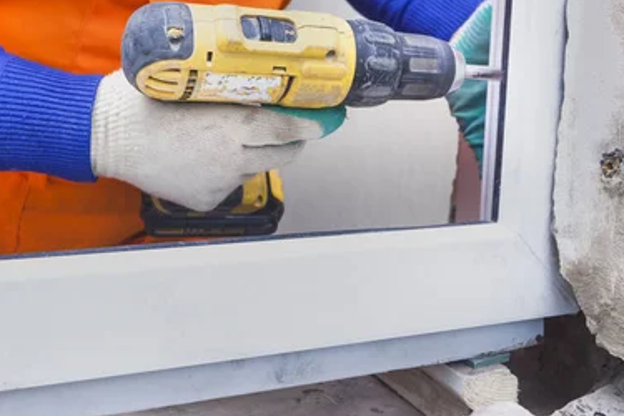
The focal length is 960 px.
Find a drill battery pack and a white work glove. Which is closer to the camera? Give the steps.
Drill battery pack: at (225, 217), depth ≈ 69.8 cm
White work glove: at (195, 142), depth ≈ 58.7 cm
Depths: 58.7 < 69.8
Closer to the camera: white work glove
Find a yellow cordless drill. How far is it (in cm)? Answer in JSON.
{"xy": [273, 79], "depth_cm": 53.7}
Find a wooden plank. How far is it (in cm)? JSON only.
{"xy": [453, 388], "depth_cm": 61.3}
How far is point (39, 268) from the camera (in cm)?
50.3
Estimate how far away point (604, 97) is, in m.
0.555
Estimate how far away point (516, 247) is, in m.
0.592
